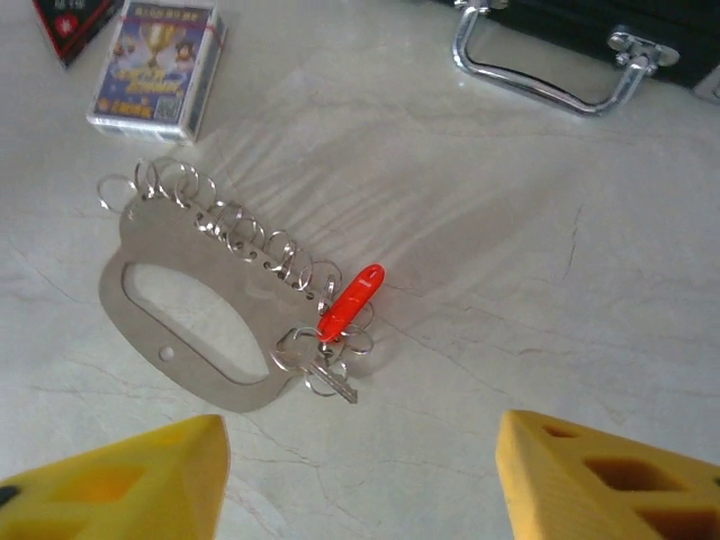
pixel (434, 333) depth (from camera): 234 mm
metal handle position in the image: (531, 83)
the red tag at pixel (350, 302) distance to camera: 220 mm
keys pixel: (334, 379)
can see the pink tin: N
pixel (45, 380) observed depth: 237 mm
